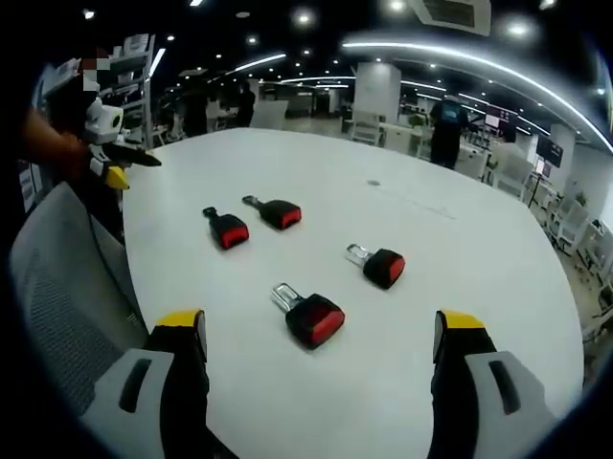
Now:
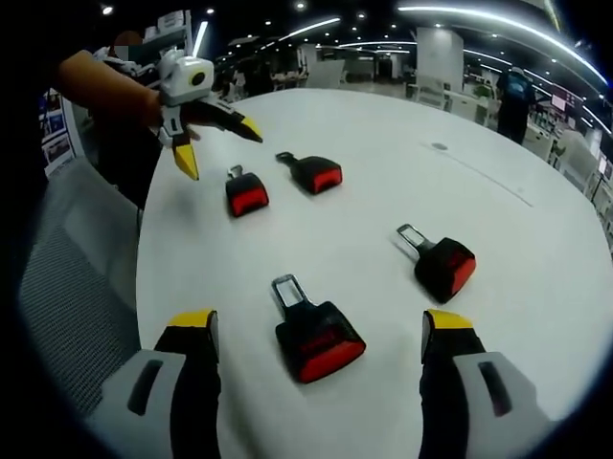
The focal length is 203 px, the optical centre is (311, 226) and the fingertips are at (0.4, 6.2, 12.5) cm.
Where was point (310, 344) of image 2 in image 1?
[309, 319]
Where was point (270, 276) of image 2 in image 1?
[267, 287]
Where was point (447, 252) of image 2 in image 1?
[383, 257]
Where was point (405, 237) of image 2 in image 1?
[353, 253]
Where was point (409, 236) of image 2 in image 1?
[356, 252]
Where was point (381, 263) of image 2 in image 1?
[339, 270]
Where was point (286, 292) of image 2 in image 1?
[281, 294]
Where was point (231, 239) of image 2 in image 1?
[225, 266]
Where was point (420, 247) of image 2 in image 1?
[364, 257]
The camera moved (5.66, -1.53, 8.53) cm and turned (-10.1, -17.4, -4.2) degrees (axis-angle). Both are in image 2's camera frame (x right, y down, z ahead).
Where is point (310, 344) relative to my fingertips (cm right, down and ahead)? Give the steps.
Same point in image 1: (309, 319)
Lens distortion: too large to triangulate
Depth by eye: about 11.6 cm
Right of the camera: about -0.1 cm
Down from the camera: about 7.7 cm
From the fingertips = (right, down, depth) - fingertips = (-0.1, 7.7, 11.6) - (0.4, 6.2, 12.5) = (-0.5, 1.5, -0.9) cm
Would closing now pinch that exact spot? maybe
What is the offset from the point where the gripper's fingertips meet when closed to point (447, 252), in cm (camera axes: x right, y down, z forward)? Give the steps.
Same point in image 1: (383, 257)
Lens distortion: too large to triangulate
Depth by eye: about 15.3 cm
Right of the camera: about 12.4 cm
Down from the camera: about 2.4 cm
From the fingertips = (right, down, depth) - fingertips = (12.4, 2.4, 15.3) - (0.4, 6.2, 12.5) = (12.0, -3.8, 2.8) cm
Would closing now pinch that exact spot? no
